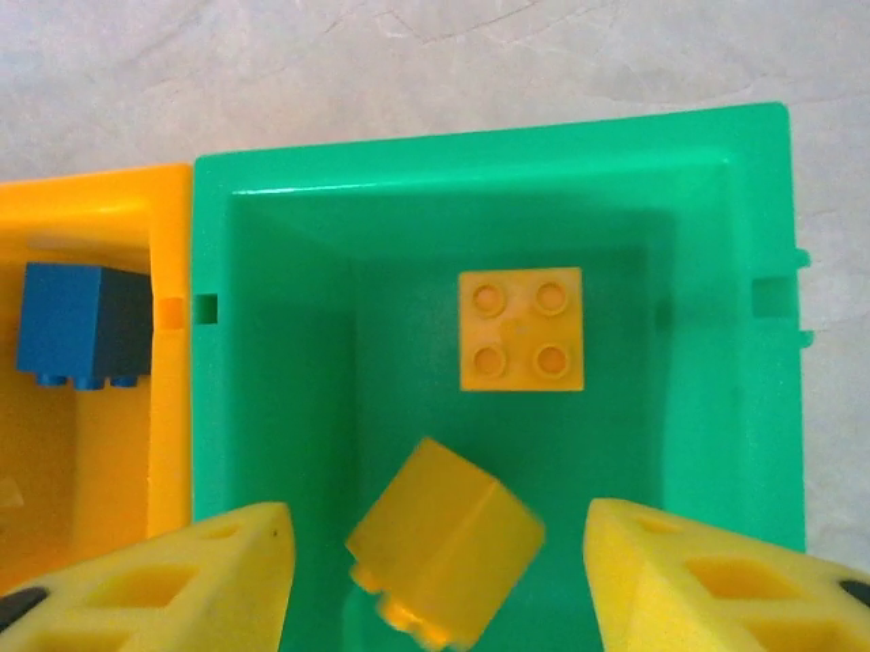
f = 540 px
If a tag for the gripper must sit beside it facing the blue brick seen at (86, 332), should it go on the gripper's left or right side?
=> left
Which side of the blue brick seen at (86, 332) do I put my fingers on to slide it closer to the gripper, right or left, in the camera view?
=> left
